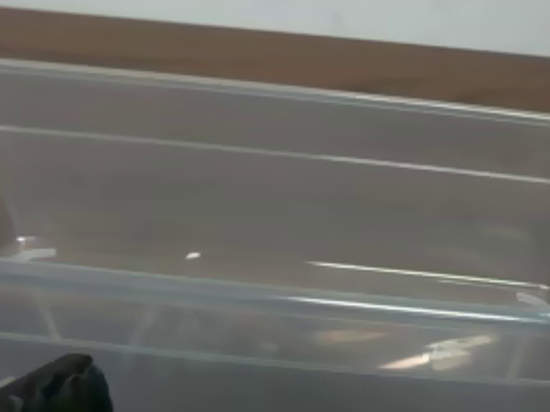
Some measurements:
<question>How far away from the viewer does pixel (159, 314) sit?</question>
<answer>218 mm</answer>
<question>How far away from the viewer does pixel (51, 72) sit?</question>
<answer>320 mm</answer>
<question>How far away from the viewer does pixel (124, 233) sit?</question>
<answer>365 mm</answer>
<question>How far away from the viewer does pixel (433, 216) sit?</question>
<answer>325 mm</answer>
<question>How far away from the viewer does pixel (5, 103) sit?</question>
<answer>331 mm</answer>
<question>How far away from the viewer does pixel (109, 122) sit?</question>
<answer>328 mm</answer>
